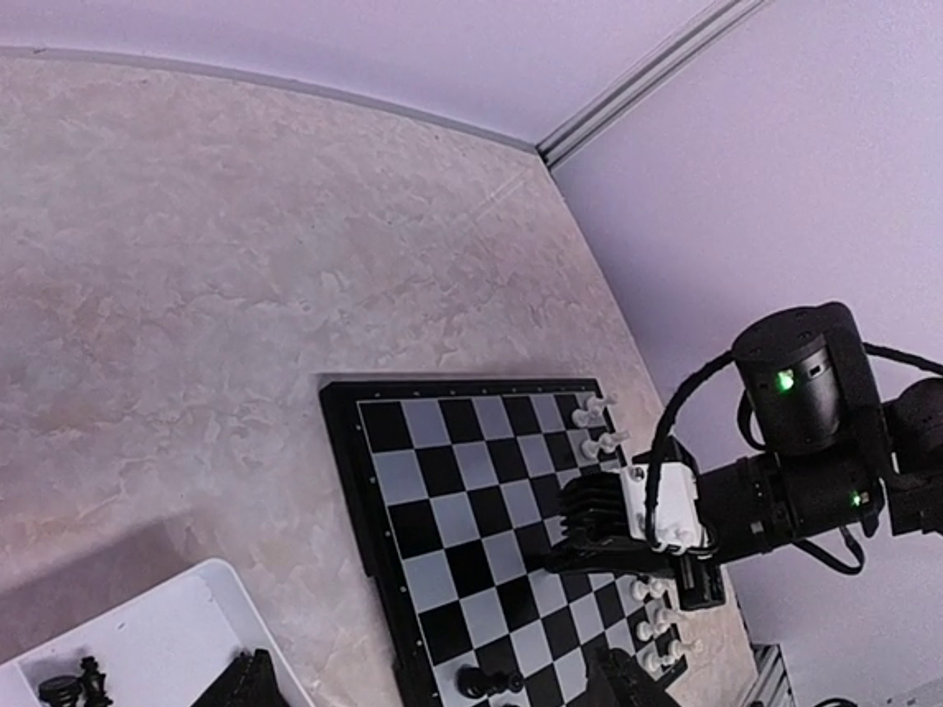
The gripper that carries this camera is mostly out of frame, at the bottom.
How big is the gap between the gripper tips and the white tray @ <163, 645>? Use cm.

Approximately 19.3 cm.

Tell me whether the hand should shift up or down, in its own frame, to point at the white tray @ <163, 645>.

Down.

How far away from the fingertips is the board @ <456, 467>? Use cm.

Approximately 27.4 cm.

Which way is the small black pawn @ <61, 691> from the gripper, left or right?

Left.

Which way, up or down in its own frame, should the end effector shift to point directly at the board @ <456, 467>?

Down.

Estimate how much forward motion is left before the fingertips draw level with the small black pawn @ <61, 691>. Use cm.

Approximately 5.0 cm.

